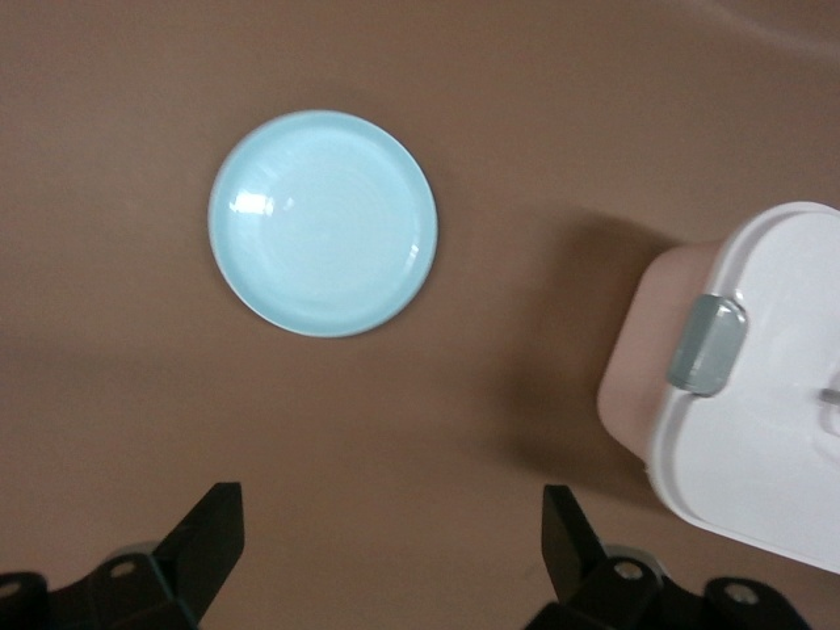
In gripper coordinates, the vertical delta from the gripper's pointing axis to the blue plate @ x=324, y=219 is 12.4cm up.
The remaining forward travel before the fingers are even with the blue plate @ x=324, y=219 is 28.4cm.
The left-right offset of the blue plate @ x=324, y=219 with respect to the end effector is 7.5cm to the left.
